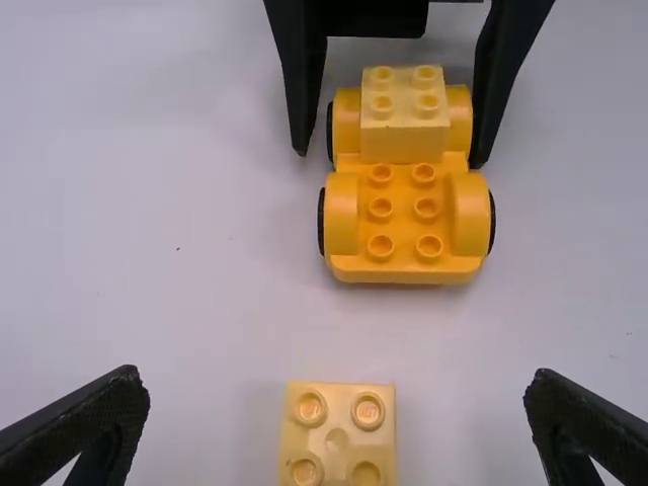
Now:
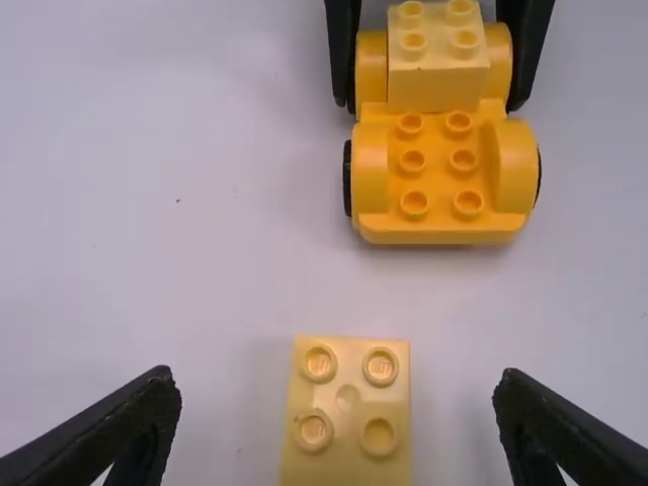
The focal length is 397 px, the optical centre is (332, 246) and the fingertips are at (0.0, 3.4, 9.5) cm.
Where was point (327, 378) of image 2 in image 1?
[318, 422]
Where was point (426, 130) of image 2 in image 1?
[395, 179]
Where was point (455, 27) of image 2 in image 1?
[420, 91]
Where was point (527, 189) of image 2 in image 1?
[481, 235]
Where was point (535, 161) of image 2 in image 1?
[488, 210]
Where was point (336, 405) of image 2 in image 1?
[326, 448]
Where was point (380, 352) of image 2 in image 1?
[367, 397]
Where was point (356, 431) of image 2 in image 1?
[345, 474]
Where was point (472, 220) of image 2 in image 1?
[433, 262]
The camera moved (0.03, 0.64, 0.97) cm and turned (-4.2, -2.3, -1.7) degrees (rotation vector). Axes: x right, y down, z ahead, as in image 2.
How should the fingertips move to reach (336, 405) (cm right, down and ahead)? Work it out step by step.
Match in image 1: (326, 448)
Lens distortion: small
With the camera's turn undone = (326, 448) rotated by (4.2, 2.3, 1.7) degrees = (337, 413)
Disparity in y = 413 - 405 = 8 px, too small to triangulate
Depth ≈ 9.9 cm
Right of the camera = (x - centre x) * depth / focal length = (336 - 332) * 9.9 / 397 = 0.1 cm
Down from the camera = (y - centre y) * depth / focal length = (405 - 246) * 9.9 / 397 = 4.0 cm
From the fingertips = (right, down, depth) - fingertips = (0.1, 4.0, 9.9) - (0.0, 3.4, 9.5) = (0.1, 0.6, 0.4) cm
Between the fingers? yes
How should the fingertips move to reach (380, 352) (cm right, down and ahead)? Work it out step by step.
Match in image 1: (367, 397)
Lens distortion: small
With the camera's turn undone = (367, 397) rotated by (4.2, 2.3, 1.7) degrees = (378, 366)
Disparity in y = 366 - 352 = 14 px
Pixels from centre = 366 - 246 = 120 px
Depth = (focal length * move down - pixels from centre * move ahead) / disparity = (397 * 0.64 - 120 * 0.97) / 14 = (254.08 - 116.4) / 14 = 137.68 / 14 = 9.8 cm
Right of the camera = (x - centre x) * depth / focal length = (380 - 332) * 9.8 / 397 = 1.2 cm
Down from the camera = (y - centre y) * depth / focal length = (352 - 246) * 9.8 / 397 = 2.6 cm
From the fingertips = (right, down, depth) - fingertips = (1.2, 2.6, 9.8) - (0.0, 3.4, 9.5) = (1.2, -0.8, 0.3) cm
Between the fingers? maybe
